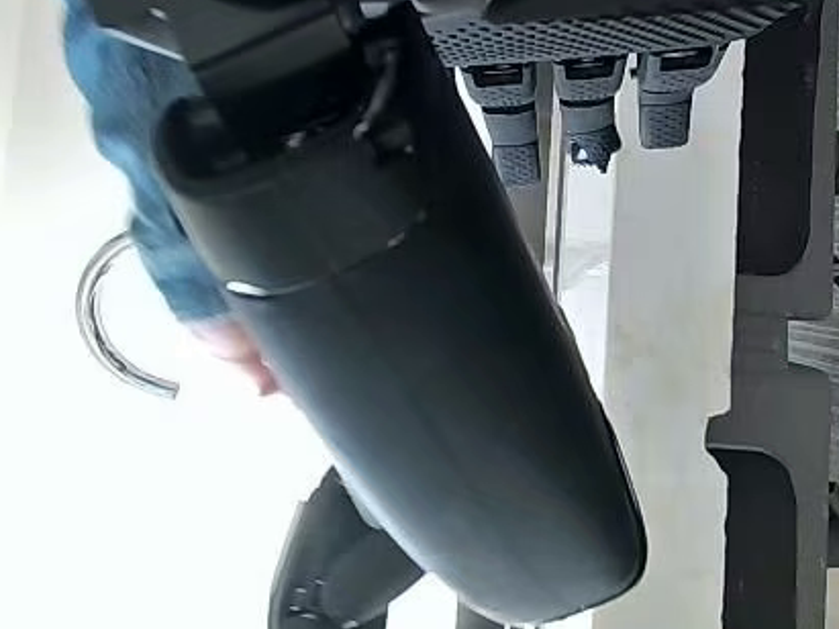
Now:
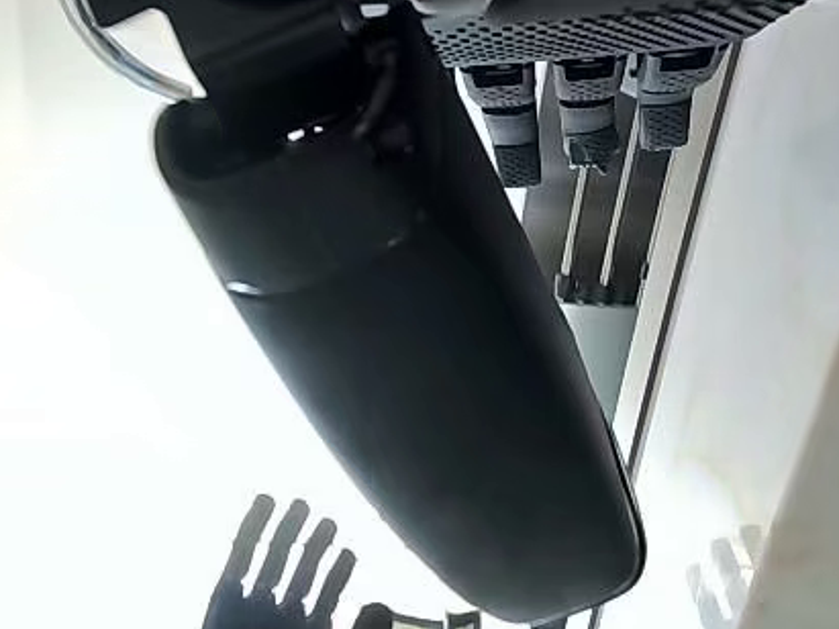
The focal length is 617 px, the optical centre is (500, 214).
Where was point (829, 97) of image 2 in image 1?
hidden
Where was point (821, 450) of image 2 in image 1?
[612, 615]
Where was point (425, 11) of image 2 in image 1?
on the gripper
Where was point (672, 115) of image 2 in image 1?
on the gripper
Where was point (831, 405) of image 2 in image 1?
hidden
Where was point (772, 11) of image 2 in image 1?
on the gripper
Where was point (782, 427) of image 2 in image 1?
hidden
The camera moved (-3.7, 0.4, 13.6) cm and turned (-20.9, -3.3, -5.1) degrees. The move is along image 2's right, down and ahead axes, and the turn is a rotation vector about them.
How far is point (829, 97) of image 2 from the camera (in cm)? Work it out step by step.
Match in image 1: hidden, so can't triangulate
Depth by eye ≈ 17.7 cm
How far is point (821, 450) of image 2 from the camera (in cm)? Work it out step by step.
Match in image 1: (612, 615)
Lens distortion: small
Corrected for the turn = (612, 615) rotated by (20.9, 3.3, 5.1) degrees = (608, 357)
Shift in x = 608 − 821 = -213 px
Pixels from centre = 608 − 500 = 108 px
Depth = (focal length × move right − pixels from centre × move ahead) / shift = (617 × (-3.7) − 108 × 13.6) / (-213) = (-2282.9 − 1468.8) / (-213) = -3751.7 / (-213) = 17.6 cm
